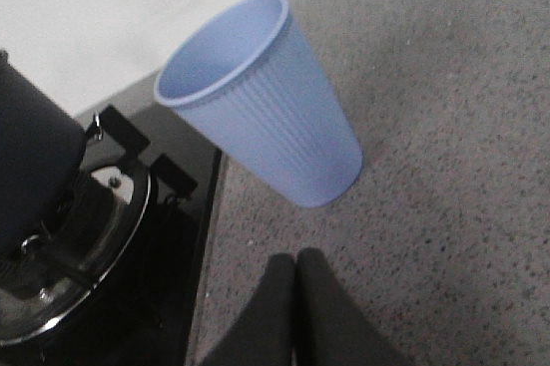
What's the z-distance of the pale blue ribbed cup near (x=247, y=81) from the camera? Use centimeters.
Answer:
21.9 cm.
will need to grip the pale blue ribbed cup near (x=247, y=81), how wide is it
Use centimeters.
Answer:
7.0 cm.
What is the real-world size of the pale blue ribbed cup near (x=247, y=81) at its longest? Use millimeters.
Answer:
121 mm.
